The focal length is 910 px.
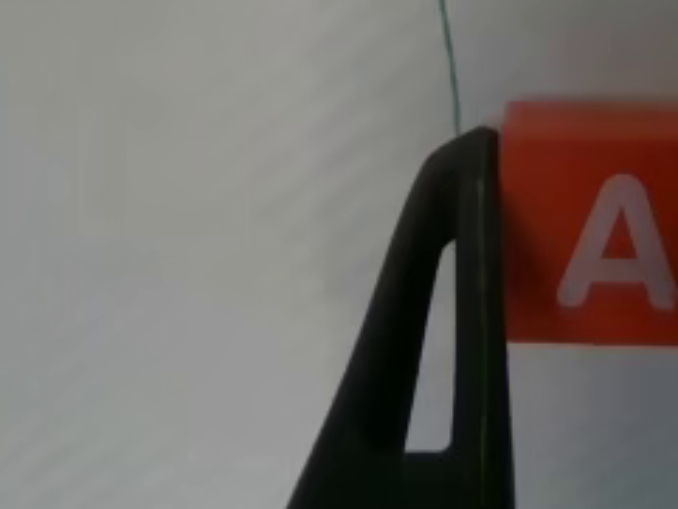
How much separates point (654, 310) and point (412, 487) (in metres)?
0.047

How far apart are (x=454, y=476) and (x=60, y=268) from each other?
9.2 centimetres

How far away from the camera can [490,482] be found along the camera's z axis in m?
0.078

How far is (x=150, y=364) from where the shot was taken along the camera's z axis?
155 mm

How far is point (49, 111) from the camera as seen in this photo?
143 mm

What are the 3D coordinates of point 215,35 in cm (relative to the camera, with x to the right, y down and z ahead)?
(-1.7, -3.1, 13.3)

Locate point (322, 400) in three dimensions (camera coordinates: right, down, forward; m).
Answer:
(-0.002, 0.023, 0.150)

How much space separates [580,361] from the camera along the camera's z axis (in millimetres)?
137

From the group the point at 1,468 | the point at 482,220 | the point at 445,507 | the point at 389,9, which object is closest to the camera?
the point at 445,507

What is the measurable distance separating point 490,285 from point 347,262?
1.85 inches

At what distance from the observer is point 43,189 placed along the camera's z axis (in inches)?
5.83

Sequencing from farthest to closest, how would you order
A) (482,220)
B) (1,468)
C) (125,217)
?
(1,468) → (125,217) → (482,220)

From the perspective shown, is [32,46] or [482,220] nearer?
[482,220]

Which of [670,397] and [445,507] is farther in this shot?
[670,397]

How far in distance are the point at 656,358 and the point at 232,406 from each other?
6.8 cm

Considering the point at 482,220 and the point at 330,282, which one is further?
the point at 330,282

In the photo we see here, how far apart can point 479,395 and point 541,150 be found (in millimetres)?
35

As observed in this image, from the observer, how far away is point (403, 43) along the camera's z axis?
127 mm

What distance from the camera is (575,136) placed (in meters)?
0.104

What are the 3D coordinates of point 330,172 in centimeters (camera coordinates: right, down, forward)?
(-0.1, -1.2, 13.6)

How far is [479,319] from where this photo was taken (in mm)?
92

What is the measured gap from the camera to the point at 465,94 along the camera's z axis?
0.127 meters

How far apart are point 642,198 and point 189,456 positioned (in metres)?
0.090
